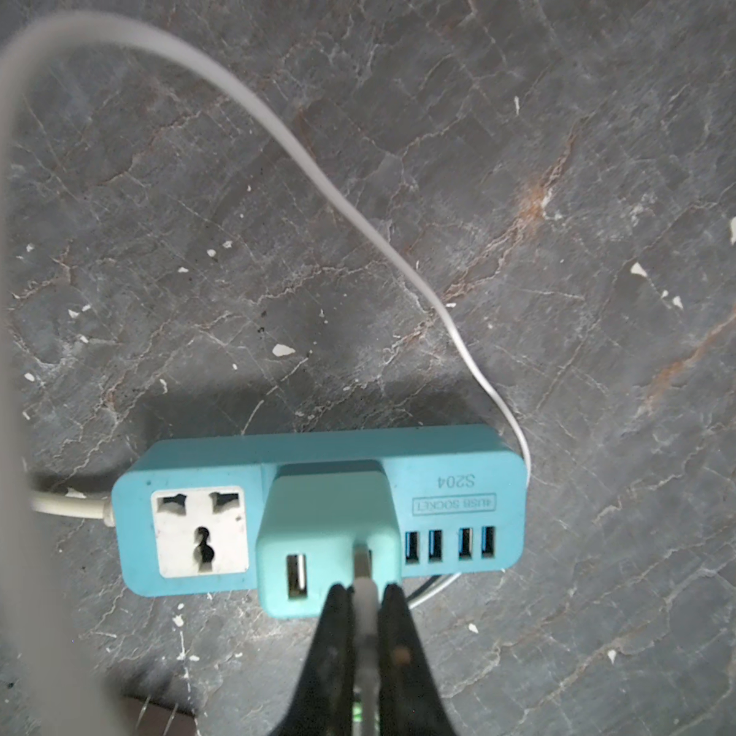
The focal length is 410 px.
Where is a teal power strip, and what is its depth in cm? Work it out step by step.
Position in the image: (195, 494)
Edges: (117, 534), (524, 513)
Span in pixels = √((524 − 117)² + (534 − 513)²) = 408 px
True span ≈ 15.7 cm
Depth = focal length × true span / span in pixels = 410 × 15.7 / 408 = 15.8 cm
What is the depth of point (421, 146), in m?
0.168
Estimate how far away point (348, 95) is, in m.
0.163
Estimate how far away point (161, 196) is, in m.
0.164
